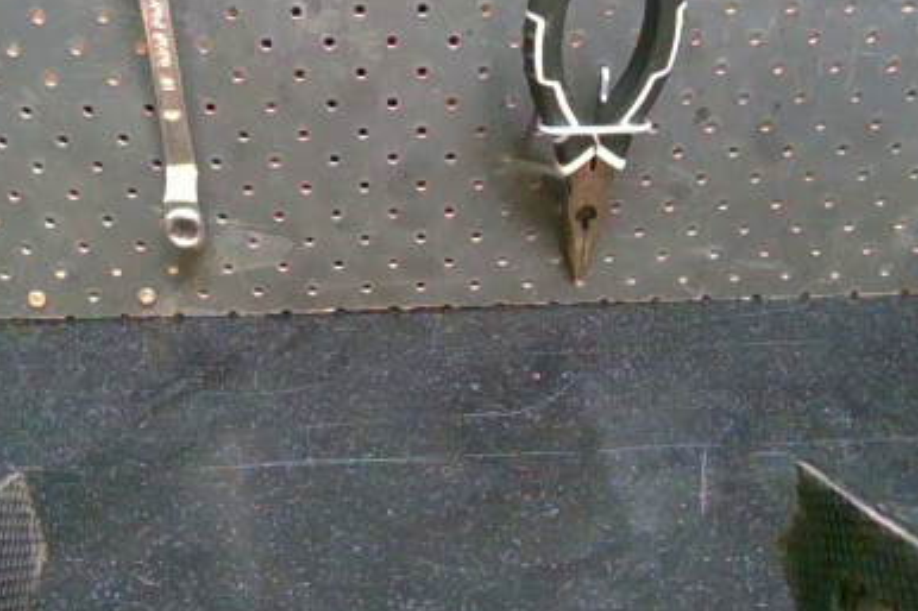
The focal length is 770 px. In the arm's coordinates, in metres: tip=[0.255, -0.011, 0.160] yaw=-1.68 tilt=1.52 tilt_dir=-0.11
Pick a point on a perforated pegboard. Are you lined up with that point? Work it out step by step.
Perforated pegboard: pixel (883, 84)
Spot straight below the gripper: below the picture
Offset right in the picture: about 0.199 m
Offset up in the picture: about 0.273 m
Picture right, in the arm's axes = (cos(yaw), sin(yaw)) = (cos(-1.68), sin(-1.68)) = (-0.109, -0.994)
Picture up, in the arm's axes = (-sin(yaw), cos(yaw)) = (0.994, -0.109)
Move = offset right * picture right + offset up * picture up = 0.199 * (-0.109, -0.994) + 0.273 * (0.994, -0.109) = (0.250, -0.228) m
Target = tip + move = (0.255, -0.011) + (0.250, -0.228) = (0.505, -0.239) m
Length of the move = sqrt(0.250^2 + (-0.228)^2) = 0.338 m
Lined up (within 0.02 m)? 0.338 >= 0.02, so no
